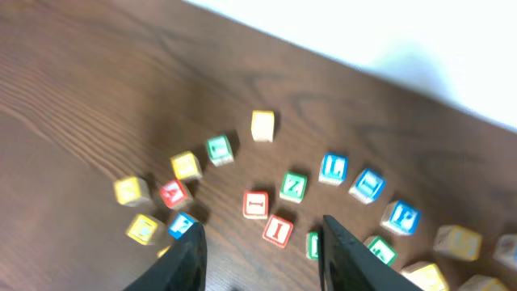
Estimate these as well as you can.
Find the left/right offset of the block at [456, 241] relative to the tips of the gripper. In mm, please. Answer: Right by 236 millimeters
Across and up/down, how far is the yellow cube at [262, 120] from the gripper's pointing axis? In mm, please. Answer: Right by 8 millimeters; down by 54 millimeters
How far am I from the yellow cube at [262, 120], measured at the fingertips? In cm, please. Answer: Around 29.1 centimeters
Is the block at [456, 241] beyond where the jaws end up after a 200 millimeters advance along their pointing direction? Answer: No
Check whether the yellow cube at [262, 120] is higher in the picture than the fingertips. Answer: Yes
